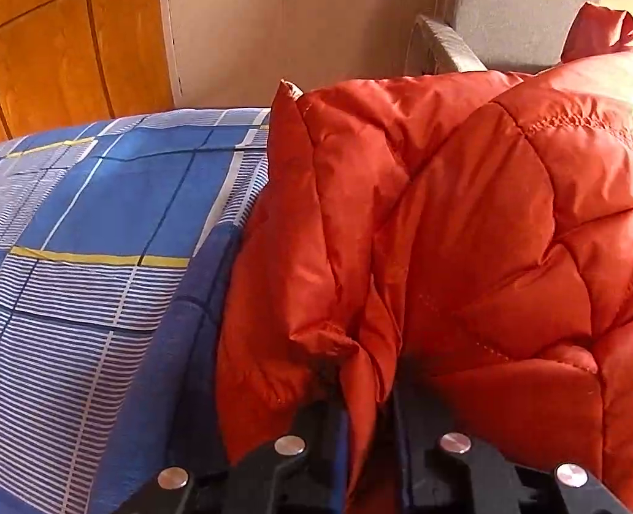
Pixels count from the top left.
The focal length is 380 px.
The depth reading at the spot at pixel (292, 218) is 11.6cm.
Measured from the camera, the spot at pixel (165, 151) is 29.2cm away.
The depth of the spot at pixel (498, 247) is 9.7cm.
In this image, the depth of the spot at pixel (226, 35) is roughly 113.2cm.
